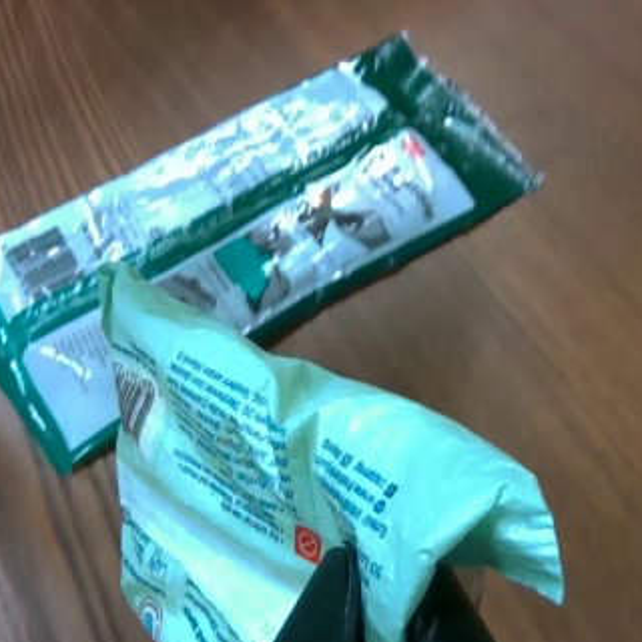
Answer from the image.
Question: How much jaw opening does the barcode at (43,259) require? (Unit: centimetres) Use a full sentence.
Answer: The barcode at (43,259) is approximately 3 cm in width.

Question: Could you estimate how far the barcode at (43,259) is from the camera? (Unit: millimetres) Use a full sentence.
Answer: The z-distance from the camera to the barcode at (43,259) is 340 mm.

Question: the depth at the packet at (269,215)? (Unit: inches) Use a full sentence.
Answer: The distance between the lens and the packet at (269,215) is 14 in.

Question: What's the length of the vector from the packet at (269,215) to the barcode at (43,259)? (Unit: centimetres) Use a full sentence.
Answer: The vector from the packet at (269,215) to the barcode at (43,259) has a length of 12 cm.

